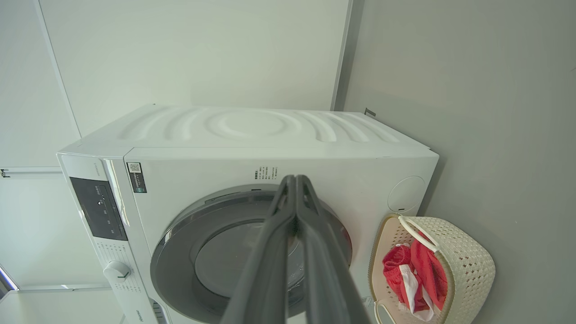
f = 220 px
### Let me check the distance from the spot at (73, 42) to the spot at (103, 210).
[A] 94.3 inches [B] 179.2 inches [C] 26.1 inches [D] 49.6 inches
C

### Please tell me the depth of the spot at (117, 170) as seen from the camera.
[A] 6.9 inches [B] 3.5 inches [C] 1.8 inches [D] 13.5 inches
D

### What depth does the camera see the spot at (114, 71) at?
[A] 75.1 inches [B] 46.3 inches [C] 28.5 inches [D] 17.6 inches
C

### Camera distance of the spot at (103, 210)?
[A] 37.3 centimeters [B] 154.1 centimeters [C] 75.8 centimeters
A

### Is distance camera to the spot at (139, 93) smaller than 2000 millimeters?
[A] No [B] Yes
B

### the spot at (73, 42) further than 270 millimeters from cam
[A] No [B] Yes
B

